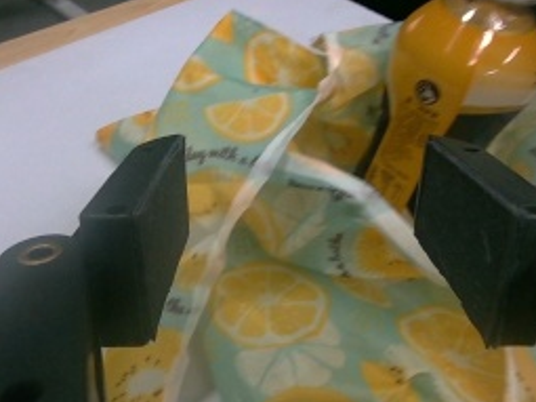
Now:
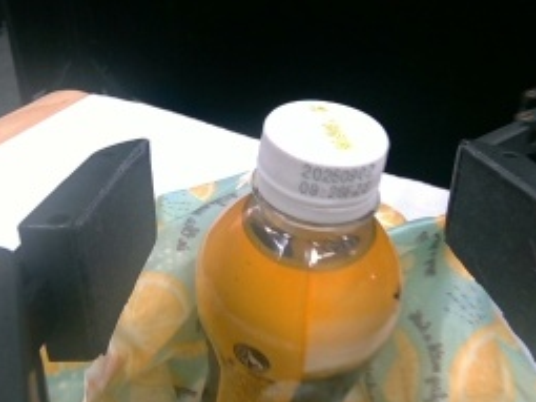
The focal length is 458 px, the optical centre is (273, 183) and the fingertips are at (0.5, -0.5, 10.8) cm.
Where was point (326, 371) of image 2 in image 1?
[479, 109]
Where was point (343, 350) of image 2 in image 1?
[494, 93]
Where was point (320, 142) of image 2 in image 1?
out of view
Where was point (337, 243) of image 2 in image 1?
[509, 19]
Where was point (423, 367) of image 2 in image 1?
[533, 178]
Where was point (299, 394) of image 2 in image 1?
[451, 129]
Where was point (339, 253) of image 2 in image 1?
[509, 28]
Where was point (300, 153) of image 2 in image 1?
out of view
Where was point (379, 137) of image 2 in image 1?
out of view
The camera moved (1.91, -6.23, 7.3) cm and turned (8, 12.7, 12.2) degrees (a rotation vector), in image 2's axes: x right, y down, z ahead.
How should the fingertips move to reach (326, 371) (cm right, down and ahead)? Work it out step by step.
Match in image 1: (479, 109)
Lens distortion: small
With the camera's turn undone = (479, 109) rotated by (-8, -12.7, -12.2) degrees = (353, 148)
Shift in y = 148 - 371 = -223 px
Pixels from centre = 148 - 183 = -35 px
Depth = (focal length * move down - pixels from centre * move ahead) / shift = (458 * (-6.23) - (-35) * 7.3) / (-223) = (-2853.34 - (-255.5)) / (-223) = -2597.84 / (-223) = 11.6 cm
Right of the camera = (x - centre x) * depth / focal length = (326 - 273) * 11.6 / 458 = 1.3 cm
Down from the camera = (y - centre y) * depth / focal length = (371 - 183) * 11.6 / 458 = 4.8 cm
Offset = (right, down, depth) - fingertips = (1.3, 4.8, 11.6) - (0.5, -0.5, 10.8) = (0.8, 5.3, 0.8) cm
Between the fingers? no
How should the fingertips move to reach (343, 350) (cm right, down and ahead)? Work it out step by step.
Match in image 1: (494, 93)
Lens distortion: small
With the camera's turn undone = (494, 93) rotated by (-8, -12.7, -12.2) degrees = (362, 132)
Shift in y = 132 - 350 = -218 px
Pixels from centre = 132 - 183 = -51 px
Depth = (focal length * move down - pixels from centre * move ahead) / shift = (458 * (-6.23) - (-51) * 7.3) / (-218) = (-2853.34 - (-372.3)) / (-218) = -2481.04 / (-218) = 11.4 cm
Right of the camera = (x - centre x) * depth / focal length = (343 - 273) * 11.4 / 458 = 1.7 cm
Down from the camera = (y - centre y) * depth / focal length = (350 - 183) * 11.4 / 458 = 4.2 cm
Offset = (right, down, depth) - fingertips = (1.7, 4.2, 11.4) - (0.5, -0.5, 10.8) = (1.2, 4.7, 0.6) cm
Between the fingers? no
